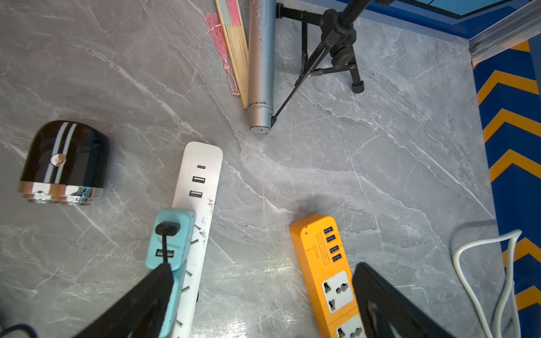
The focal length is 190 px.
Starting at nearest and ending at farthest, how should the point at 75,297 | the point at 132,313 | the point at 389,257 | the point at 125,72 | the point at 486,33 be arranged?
1. the point at 132,313
2. the point at 75,297
3. the point at 125,72
4. the point at 389,257
5. the point at 486,33

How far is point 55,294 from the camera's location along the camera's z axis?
17.5 cm

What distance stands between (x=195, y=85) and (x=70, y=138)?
0.130 metres

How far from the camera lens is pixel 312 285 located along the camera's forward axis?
0.220 m

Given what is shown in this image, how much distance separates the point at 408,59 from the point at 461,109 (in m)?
0.144

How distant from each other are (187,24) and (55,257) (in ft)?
0.907

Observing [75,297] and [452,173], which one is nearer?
[75,297]

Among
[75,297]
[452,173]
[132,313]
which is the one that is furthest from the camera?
[452,173]

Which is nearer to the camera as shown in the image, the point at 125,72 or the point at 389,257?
the point at 125,72

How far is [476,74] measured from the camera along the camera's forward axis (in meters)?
0.445

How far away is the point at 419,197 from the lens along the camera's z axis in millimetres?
310

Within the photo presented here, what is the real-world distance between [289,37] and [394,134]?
0.726ft

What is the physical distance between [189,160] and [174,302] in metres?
0.117

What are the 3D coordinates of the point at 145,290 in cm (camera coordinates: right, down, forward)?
(-4.7, 4.6, 7.4)

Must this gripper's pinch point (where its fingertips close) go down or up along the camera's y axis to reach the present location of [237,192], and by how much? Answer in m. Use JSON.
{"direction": "up", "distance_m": 0.020}

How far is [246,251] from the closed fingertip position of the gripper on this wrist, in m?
0.139

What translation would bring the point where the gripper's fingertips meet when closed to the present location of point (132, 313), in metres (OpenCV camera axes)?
(-0.046, -0.002, -0.030)

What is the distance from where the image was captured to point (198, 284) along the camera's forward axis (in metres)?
0.186

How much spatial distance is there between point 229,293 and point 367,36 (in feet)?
1.374

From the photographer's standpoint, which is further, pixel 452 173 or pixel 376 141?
pixel 452 173

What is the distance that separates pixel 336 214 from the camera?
26.4cm

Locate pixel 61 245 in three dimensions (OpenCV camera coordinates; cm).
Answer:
(-19.5, 7.1, 18.1)

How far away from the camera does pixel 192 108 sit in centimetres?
22.9

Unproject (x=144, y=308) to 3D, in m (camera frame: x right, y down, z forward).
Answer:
(-0.046, 0.051, 0.072)

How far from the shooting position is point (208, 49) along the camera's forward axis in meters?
0.244

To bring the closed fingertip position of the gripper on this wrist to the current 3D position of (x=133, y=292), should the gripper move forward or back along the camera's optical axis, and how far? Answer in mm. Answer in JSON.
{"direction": "back", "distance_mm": 23}

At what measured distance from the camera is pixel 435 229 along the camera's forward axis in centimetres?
31.1
